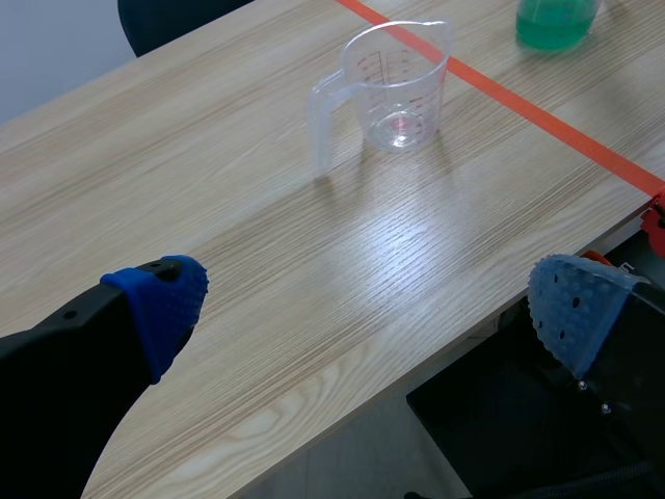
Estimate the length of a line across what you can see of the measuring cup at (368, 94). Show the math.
True span ≈ 11.6 cm
Edge pixels: (308, 111), (444, 74)
Span in the image = √((444 − 308)² + (111 − 74)²) = 141 px
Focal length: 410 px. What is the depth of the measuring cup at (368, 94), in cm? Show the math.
Distance from the camera = focal length × true span ÷ span in the image = 410 × 11.6 ÷ 141 = 33.7 cm
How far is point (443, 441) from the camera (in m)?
0.47
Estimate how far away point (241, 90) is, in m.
0.50
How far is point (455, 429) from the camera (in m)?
0.47
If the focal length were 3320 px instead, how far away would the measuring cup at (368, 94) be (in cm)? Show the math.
Distance from the camera = focal length × true span ÷ span in the image = 3320 × 11.6 ÷ 141 = 273.1 cm
